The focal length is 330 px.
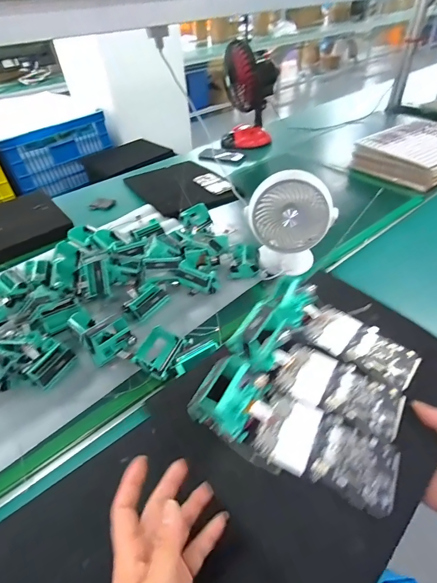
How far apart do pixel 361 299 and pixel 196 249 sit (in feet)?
1.059

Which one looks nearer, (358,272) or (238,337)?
(238,337)

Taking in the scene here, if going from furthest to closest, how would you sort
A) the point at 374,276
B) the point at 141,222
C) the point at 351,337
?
1. the point at 374,276
2. the point at 141,222
3. the point at 351,337

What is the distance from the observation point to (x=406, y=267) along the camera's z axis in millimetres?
1143

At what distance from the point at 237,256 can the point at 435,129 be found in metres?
0.865

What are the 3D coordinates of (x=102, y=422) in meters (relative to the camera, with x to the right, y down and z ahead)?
(-0.164, 0.187, 0.469)

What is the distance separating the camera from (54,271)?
63.4 centimetres

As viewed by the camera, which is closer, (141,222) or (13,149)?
(141,222)

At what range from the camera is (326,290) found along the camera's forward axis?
52.1 cm

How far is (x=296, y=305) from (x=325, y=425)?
0.498 ft

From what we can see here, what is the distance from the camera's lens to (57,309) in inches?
22.67

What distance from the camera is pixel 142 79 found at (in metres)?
1.582

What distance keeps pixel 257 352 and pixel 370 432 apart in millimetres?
138

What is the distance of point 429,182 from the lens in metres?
0.899

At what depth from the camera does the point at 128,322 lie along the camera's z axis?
0.578 m

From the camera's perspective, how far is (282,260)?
67.7cm

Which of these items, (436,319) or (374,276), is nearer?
(436,319)

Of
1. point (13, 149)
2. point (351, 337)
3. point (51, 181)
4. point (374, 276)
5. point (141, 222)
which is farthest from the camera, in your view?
point (51, 181)

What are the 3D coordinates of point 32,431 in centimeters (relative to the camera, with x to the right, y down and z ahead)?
(-25.4, 19.1, 45.1)

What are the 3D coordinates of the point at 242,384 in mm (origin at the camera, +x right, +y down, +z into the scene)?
(25, 97, 345)

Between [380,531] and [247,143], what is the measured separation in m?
1.278

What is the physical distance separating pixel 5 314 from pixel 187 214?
0.415 metres

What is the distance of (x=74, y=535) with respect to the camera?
1.241 feet
